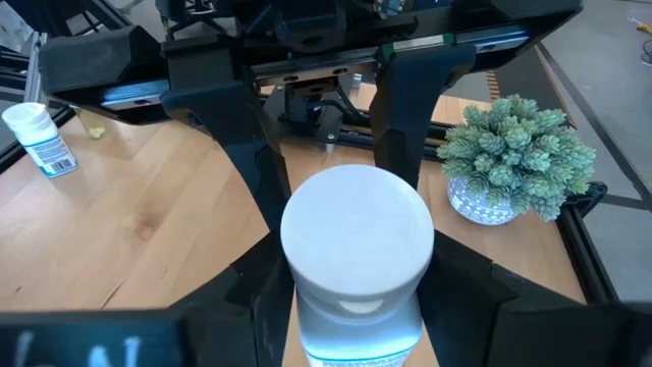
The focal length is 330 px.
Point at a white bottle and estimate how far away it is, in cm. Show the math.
Location: (25, 116)
Opposite edges: (26, 150), (56, 128)
Size in pixels = √((56 − 26)² + (150 − 128)²) = 37 px
Physical size ≈ 4.1 cm
Distance from the camera = focal length × physical size / size in pixels = 330 × 4.1 / 37 = 36.6 cm
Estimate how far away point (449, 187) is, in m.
0.412
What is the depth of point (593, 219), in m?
1.577
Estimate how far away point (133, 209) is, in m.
0.388
